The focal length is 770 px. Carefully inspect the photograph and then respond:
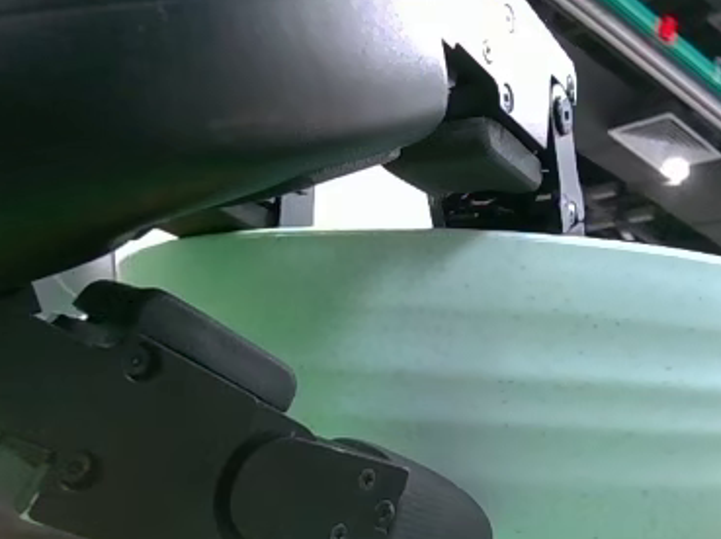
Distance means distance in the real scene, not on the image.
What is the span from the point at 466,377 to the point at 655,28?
153.17 inches

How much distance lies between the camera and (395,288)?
14.1 centimetres

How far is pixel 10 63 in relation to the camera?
0.224 feet

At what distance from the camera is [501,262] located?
0.452 feet

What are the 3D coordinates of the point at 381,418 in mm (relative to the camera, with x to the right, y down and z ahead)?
(4, 28, 142)

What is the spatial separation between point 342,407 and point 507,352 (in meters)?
0.03

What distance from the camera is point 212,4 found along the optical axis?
78mm

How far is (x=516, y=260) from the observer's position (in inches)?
5.42

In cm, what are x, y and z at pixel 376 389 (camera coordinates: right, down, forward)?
(0.3, 2.2, 14.2)

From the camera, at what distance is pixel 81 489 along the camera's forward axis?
97 mm

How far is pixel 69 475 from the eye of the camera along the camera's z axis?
0.315 feet

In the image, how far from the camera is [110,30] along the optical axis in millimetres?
72

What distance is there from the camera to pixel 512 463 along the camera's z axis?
14.1 cm

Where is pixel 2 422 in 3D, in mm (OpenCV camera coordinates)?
(-40, 18, 91)
